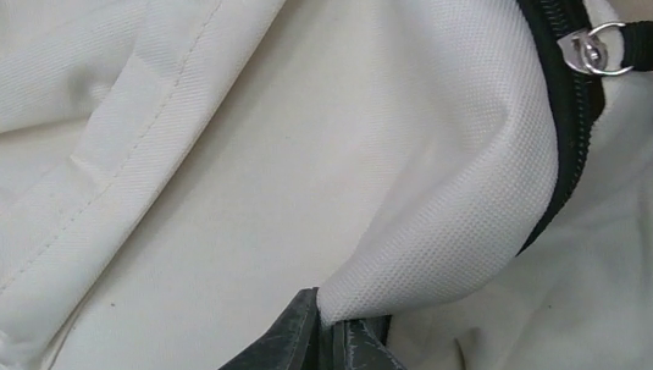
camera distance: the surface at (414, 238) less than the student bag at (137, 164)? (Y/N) Y
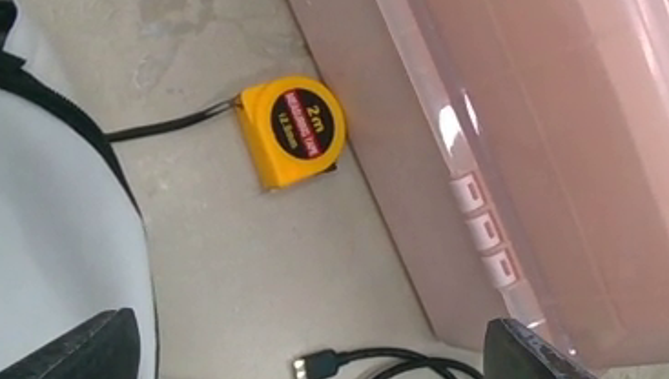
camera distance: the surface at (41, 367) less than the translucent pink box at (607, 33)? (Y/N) Y
